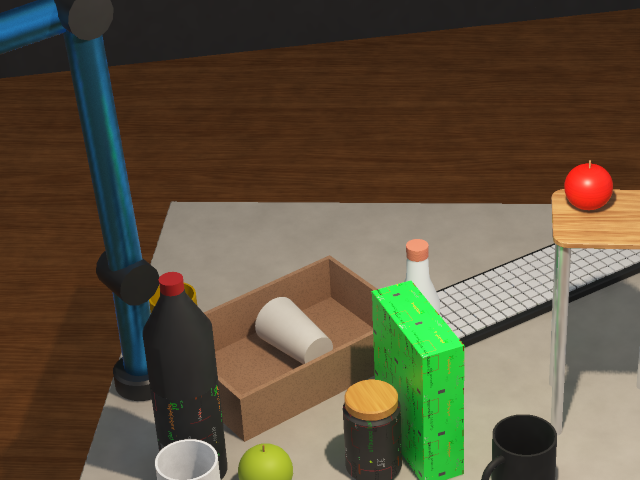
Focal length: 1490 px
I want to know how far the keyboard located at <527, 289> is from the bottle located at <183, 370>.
0.65 m
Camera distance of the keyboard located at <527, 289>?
2.27 m
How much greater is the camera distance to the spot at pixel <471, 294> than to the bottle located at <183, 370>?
0.42 m
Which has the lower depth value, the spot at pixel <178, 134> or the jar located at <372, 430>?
the jar located at <372, 430>
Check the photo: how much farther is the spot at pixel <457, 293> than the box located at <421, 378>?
0.43 m
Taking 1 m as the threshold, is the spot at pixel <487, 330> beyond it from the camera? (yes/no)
yes
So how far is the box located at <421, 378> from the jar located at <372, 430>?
0.10 m
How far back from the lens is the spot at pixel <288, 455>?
1.94 m
